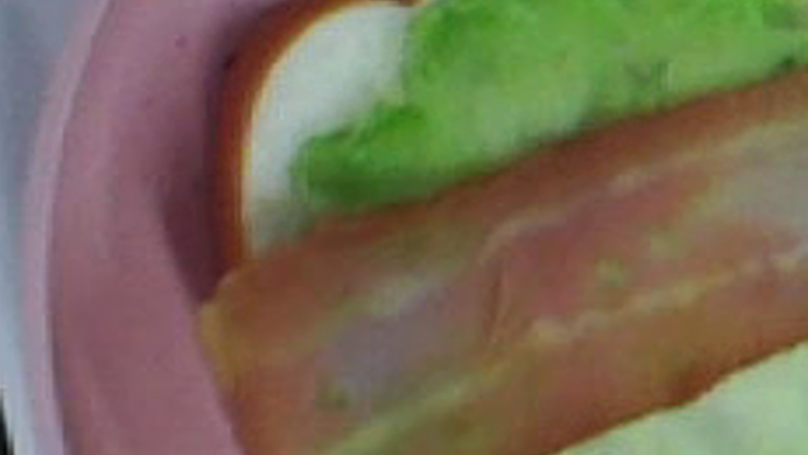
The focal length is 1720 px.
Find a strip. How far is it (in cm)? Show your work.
Location: (435, 344)
Edge pixels: (563, 144), (667, 403)
Apparent size = sqrt((667 - 563)**2 + (403 - 144)**2) = 279 px
True size ~ 4.2 cm
Depth = focal length * true size / apparent size = 1720 * 4.2 / 279 = 25.9 cm
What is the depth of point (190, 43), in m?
0.259
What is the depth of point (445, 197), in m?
0.249
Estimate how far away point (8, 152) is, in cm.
25.9
